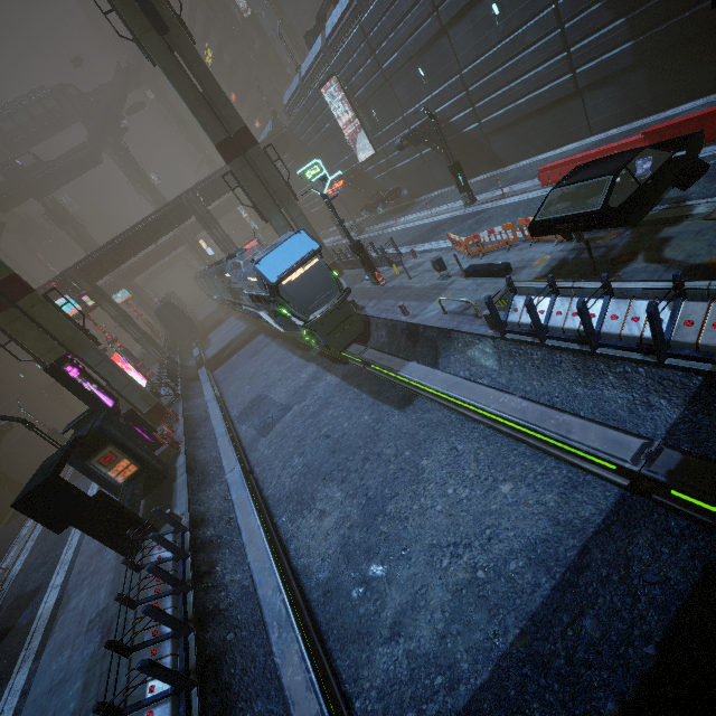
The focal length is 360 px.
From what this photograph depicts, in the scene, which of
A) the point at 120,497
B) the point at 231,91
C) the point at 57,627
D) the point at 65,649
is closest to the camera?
the point at 65,649

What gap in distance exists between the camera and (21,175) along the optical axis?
184 feet

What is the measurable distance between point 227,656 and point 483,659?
17.3ft

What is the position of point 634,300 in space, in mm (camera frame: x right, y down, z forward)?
(5429, -1130, 7020)

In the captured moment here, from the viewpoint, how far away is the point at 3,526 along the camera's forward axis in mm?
23453

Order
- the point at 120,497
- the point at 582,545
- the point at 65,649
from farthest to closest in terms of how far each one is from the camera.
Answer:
the point at 120,497, the point at 65,649, the point at 582,545

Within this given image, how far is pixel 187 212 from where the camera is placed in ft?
124

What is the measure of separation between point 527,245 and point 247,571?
45.2 ft

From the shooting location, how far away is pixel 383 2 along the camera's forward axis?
21.5m

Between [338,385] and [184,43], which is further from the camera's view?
[184,43]

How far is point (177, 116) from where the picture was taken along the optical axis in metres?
77.0

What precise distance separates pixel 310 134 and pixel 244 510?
37.9 meters

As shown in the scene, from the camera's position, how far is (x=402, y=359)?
1241cm

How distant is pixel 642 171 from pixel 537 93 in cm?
1360

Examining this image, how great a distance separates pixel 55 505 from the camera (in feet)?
31.8

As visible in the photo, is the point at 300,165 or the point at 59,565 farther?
the point at 300,165

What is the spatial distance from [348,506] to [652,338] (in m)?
7.69

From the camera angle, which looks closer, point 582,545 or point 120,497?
point 582,545

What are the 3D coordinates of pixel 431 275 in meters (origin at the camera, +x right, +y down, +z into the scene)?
(3.24, -3.63, 15.82)

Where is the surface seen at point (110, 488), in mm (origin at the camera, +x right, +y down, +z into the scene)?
(-9637, 5068, 13922)

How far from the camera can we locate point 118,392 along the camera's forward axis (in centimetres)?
2028

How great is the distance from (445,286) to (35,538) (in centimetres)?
2351

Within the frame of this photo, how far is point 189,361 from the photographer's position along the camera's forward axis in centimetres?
3544
